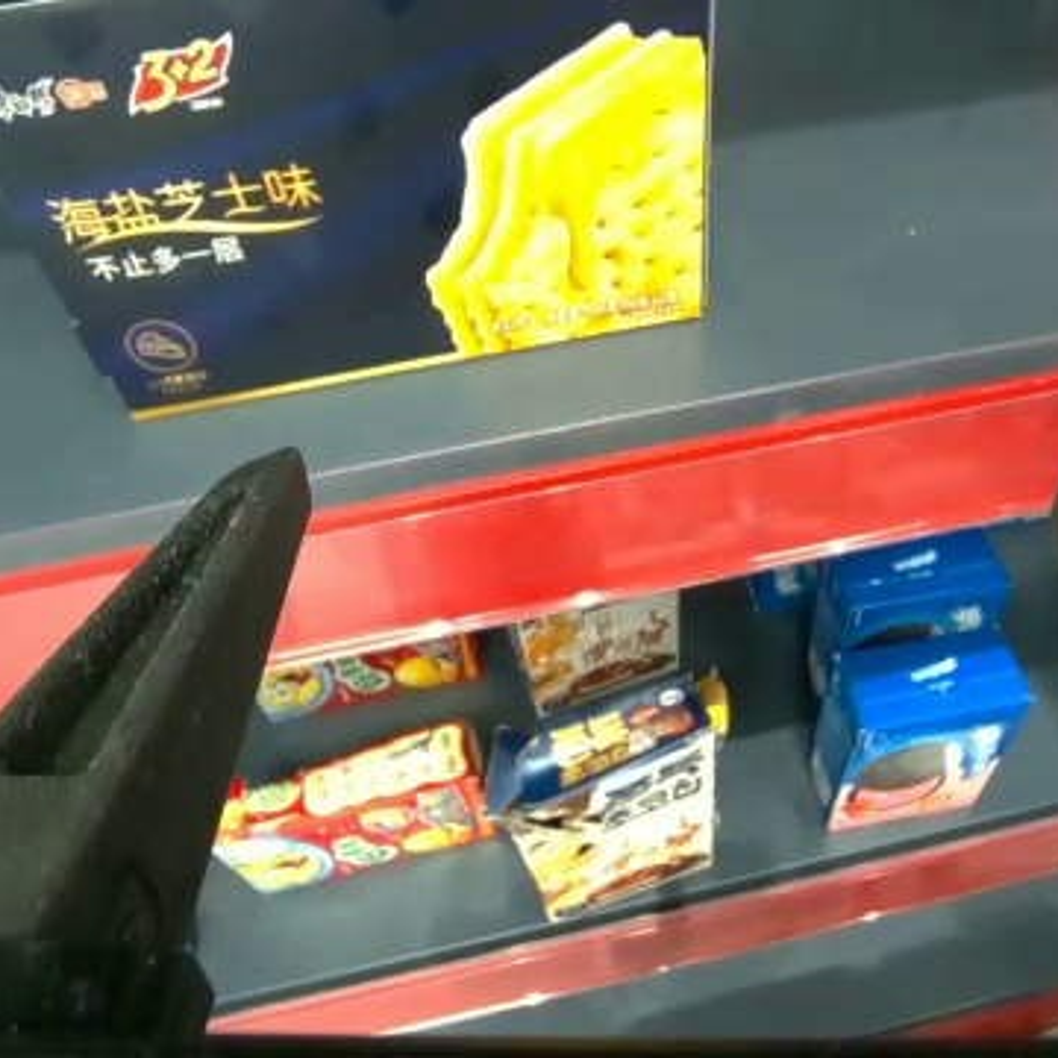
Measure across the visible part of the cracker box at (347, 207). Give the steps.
Actual size ≈ 15.7 cm
Opposite edges: (4, 207), (703, 207)
Size in the image = 703 - 4 = 699 px
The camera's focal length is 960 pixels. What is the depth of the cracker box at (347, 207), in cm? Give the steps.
Depth = focal length * actual size / size in the image = 960 * 15.7 / 699 = 21.6 cm
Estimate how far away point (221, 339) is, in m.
0.238
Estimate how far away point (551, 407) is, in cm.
24.7
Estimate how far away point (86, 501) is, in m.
0.234
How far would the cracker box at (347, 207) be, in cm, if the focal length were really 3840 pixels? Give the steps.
Depth = focal length * actual size / size in the image = 3840 * 15.7 / 699 = 86.2 cm
